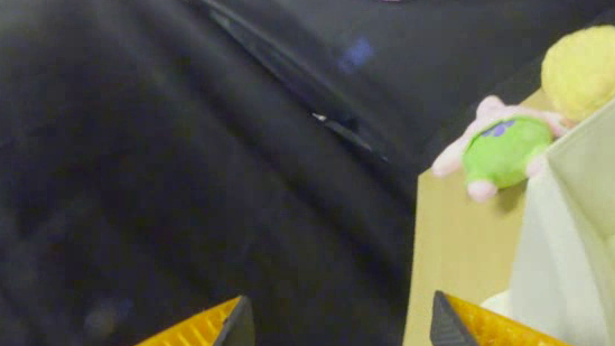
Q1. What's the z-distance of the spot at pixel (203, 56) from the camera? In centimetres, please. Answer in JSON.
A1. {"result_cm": 78.7}

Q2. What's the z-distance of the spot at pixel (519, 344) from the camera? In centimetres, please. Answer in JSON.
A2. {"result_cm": 9.4}

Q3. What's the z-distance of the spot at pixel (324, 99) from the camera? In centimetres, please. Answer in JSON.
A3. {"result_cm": 93.9}

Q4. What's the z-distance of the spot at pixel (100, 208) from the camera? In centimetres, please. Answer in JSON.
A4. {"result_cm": 49.8}

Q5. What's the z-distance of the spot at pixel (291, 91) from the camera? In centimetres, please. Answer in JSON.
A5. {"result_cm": 91.5}

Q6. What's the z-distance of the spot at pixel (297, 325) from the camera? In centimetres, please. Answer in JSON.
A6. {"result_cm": 58.4}

